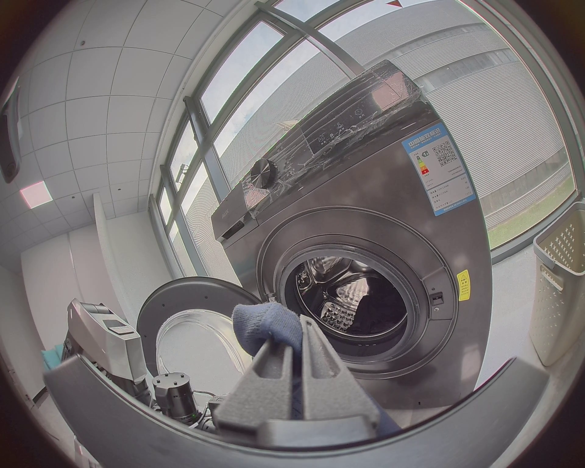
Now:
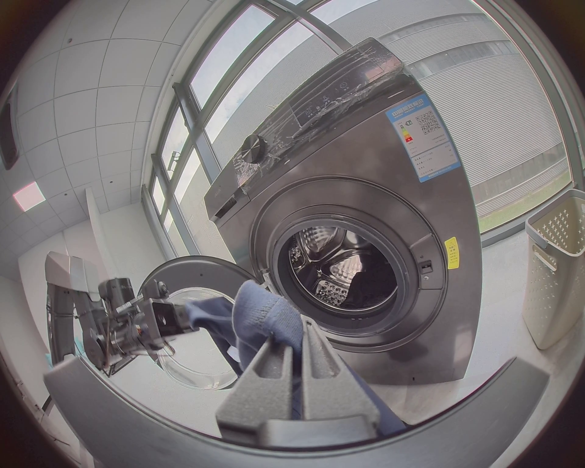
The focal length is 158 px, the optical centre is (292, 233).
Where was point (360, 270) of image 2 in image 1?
[367, 292]
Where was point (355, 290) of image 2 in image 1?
[362, 314]
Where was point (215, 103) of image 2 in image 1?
[224, 119]
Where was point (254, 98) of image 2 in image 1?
[262, 115]
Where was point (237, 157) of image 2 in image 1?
[246, 180]
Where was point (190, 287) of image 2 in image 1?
[194, 309]
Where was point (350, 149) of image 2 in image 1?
[364, 179]
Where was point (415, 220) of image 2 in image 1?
[427, 253]
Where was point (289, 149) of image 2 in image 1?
[301, 177]
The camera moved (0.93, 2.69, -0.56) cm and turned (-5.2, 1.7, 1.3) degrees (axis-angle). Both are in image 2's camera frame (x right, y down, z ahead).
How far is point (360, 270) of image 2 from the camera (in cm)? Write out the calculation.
Same point in image 1: (367, 292)
Lens distortion: too large to triangulate
Depth by eye ≈ 58.5 cm
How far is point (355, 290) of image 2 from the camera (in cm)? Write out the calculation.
Same point in image 1: (362, 314)
Lens distortion: too large to triangulate
Depth by eye ≈ 51.4 cm
